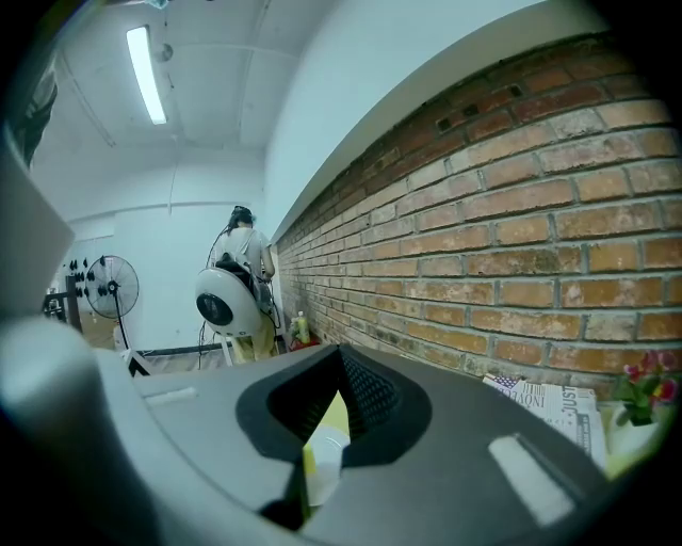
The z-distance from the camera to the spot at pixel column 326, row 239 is 87.1cm.
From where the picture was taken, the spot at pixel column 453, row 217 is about 32.0cm away.
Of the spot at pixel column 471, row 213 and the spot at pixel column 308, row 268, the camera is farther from the spot at pixel column 308, row 268.
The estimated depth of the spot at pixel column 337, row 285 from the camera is 80.8cm.
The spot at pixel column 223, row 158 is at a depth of 195.0cm.
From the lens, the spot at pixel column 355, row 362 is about 8.7cm away.
